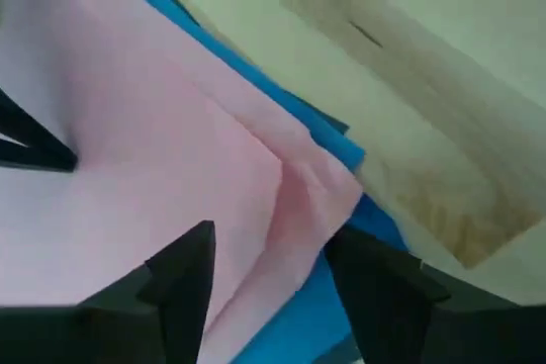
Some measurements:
From the hand camera, give the pink sheet at [196, 153]'s vertical offset from the gripper centerline. Report lengths in centimetres. Just the number. Use signs: + is up.
Answer: 1.9
From the hand camera, give the blue sheet at [308, 327]'s vertical offset from the gripper centerline. Report lengths in centimetres. Just the number. Count up as positive.
Answer: -3.1
Where does the pink sheet at [196, 153] sit laterally compared with the fingertips (centimetres)? Just the number. Count right as positive.
Answer: -3.2
